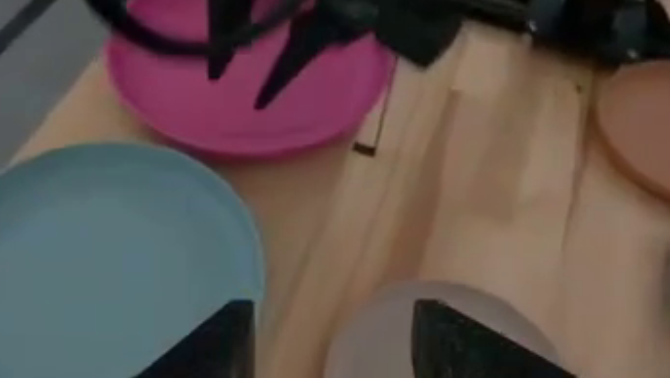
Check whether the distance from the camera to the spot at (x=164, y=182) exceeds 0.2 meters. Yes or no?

Yes.

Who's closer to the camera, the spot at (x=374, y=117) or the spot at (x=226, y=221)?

The spot at (x=226, y=221).

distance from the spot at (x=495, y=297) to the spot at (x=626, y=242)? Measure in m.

0.146 meters.

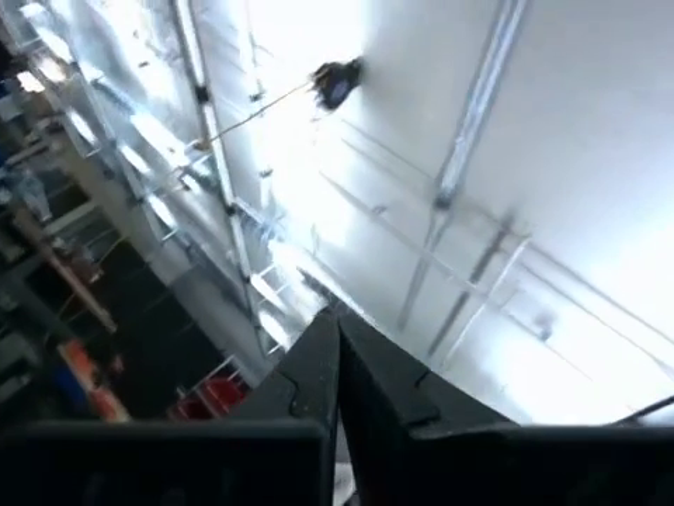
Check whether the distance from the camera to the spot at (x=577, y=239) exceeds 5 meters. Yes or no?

No.

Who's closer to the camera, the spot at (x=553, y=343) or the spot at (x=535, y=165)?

The spot at (x=535, y=165).

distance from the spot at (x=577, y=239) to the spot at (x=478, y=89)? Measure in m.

0.926 meters.

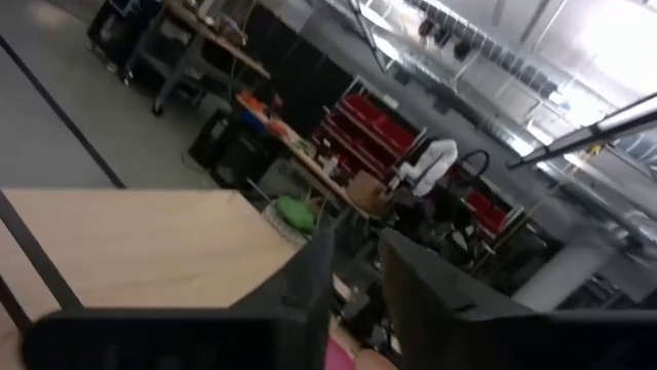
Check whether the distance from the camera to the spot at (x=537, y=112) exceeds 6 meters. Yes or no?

No.

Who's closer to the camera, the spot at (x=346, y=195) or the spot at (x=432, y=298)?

The spot at (x=432, y=298).

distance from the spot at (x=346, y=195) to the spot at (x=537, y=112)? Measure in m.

2.726 meters.

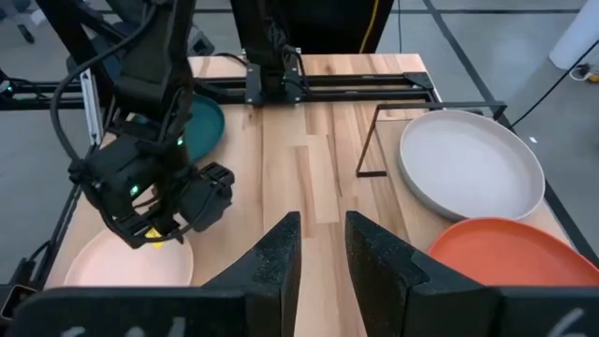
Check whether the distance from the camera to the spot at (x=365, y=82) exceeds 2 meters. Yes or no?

No.

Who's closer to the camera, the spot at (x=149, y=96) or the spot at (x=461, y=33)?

The spot at (x=149, y=96).

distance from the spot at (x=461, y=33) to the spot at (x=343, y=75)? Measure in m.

2.383 meters.

